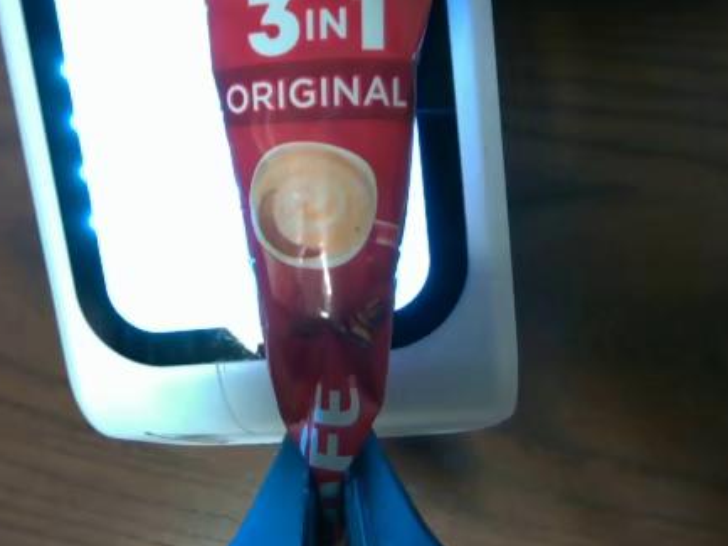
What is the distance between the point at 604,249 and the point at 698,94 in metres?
0.055

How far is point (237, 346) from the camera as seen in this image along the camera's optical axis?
0.102 m

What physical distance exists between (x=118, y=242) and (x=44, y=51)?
0.037m

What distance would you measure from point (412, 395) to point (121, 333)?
5.7 cm

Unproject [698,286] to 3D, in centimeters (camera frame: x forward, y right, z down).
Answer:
(16.0, 9.3, 0.4)

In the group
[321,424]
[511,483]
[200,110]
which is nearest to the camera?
[321,424]

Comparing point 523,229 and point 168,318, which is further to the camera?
point 523,229

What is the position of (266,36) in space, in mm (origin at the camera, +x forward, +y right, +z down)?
(66, -12, -29)

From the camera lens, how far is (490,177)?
98 millimetres

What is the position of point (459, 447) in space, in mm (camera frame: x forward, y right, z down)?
(158, 27, 50)

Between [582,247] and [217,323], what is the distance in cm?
11.2

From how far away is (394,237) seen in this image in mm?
74

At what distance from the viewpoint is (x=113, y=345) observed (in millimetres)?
103

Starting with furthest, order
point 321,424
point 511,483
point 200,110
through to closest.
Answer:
1. point 511,483
2. point 200,110
3. point 321,424

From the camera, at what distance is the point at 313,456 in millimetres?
76

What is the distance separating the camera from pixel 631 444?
15.5cm

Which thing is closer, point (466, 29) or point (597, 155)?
point (466, 29)

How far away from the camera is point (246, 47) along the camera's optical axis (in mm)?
67

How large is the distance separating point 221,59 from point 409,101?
0.99 inches

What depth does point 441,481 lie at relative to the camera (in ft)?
0.515

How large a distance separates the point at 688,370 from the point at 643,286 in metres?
0.025

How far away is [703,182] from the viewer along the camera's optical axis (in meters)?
0.165

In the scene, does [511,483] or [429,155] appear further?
[511,483]
